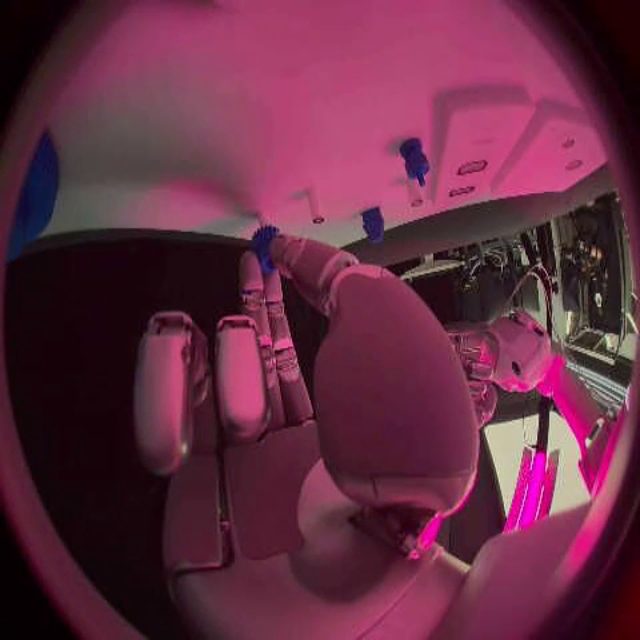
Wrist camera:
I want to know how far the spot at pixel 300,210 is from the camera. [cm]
13.4 cm

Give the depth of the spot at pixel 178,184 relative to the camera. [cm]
6.6 cm

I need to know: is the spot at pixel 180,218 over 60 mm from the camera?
yep

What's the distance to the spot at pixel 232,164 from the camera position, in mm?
71 mm

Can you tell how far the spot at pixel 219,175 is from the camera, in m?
0.074 m

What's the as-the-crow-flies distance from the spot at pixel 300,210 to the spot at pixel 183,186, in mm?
88 mm

